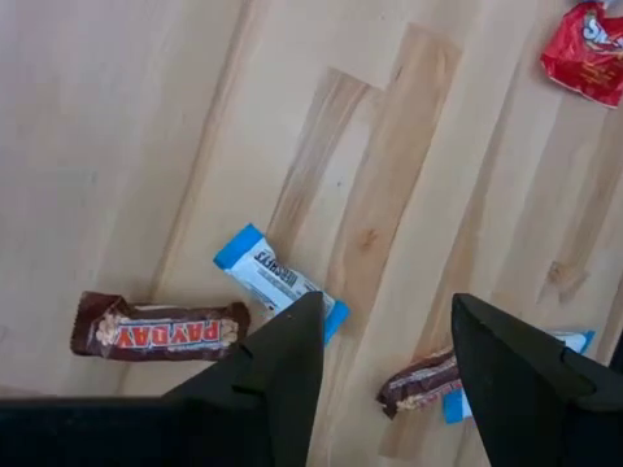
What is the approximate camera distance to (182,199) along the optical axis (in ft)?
0.865

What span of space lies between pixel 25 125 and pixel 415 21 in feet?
0.791

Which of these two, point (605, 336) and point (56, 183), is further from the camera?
point (605, 336)

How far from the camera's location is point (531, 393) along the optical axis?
0.066 meters

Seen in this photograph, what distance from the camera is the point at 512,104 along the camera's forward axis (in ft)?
0.963

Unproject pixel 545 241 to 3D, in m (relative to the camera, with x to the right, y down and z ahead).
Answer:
(0.184, 0.007, 0.314)

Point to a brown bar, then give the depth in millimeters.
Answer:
[160,326], 249 millimeters

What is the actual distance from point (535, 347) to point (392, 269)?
223 mm

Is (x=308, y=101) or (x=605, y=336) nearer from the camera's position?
(x=308, y=101)

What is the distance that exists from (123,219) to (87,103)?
6.8 cm

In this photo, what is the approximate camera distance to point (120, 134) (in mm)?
253

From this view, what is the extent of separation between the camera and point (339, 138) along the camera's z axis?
0.275 metres

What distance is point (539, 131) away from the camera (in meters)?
0.300

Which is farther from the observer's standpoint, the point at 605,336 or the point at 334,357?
the point at 605,336

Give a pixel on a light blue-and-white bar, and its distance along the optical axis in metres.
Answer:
(280, 278), 0.260 metres

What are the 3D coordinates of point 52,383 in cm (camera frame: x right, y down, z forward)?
(-15.4, 9.0, 26.5)

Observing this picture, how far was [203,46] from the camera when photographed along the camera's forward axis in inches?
10.00

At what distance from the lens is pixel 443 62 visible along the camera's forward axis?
11.04 inches

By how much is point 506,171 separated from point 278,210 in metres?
0.171
